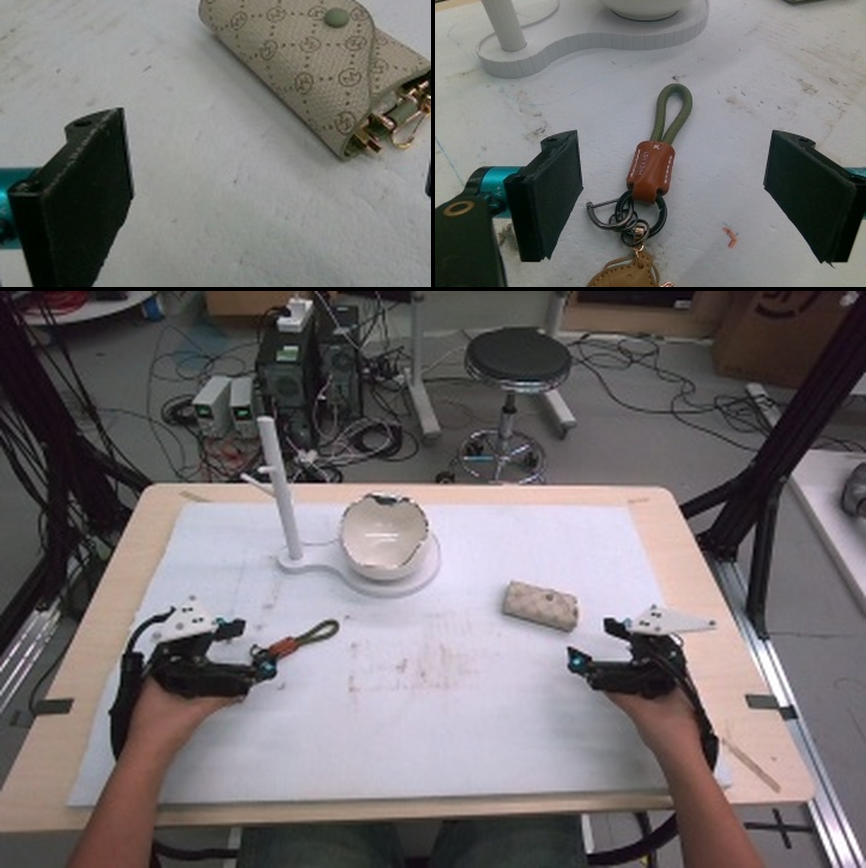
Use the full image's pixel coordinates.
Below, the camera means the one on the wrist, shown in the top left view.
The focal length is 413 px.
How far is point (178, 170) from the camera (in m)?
0.165
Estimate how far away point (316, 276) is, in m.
0.138
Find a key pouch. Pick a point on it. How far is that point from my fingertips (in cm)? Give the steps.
Where the fingertips would meet: pixel (279, 178), depth: about 11.2 cm
Key pouch: pixel (320, 57), depth: about 16.3 cm
Ahead = object depth - fingertip depth = 16.3 - 11.2 = 5.1 cm
Right of the fingertips: about 2.0 cm
Down from the fingertips: about -4.5 cm
Total distance = sqrt(ahead^2 + right^2 + down^2) = sqrt(5.1^2 + 2.0^2 + (-4.5)^2) = 7.1 cm
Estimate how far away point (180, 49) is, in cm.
21.0
